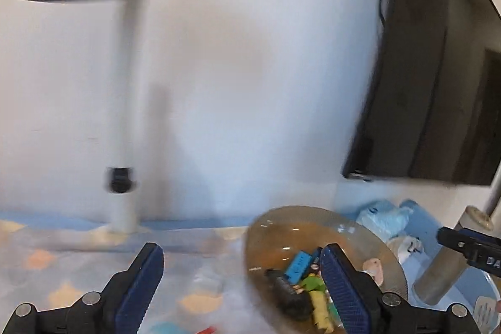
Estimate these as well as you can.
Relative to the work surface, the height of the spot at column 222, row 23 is 33.8cm.
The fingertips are 21.5cm off the work surface.
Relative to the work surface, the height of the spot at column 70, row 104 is 20.2cm.
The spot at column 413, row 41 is 40.6cm above the work surface.
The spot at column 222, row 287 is 0.0cm above the work surface.
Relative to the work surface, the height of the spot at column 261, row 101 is 22.6cm.
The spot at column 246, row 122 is 18.7cm above the work surface.
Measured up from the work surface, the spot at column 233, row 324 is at 0.0cm.
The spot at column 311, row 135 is 17.8cm above the work surface.
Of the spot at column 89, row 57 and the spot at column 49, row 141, the spot at column 49, row 141 is lower.
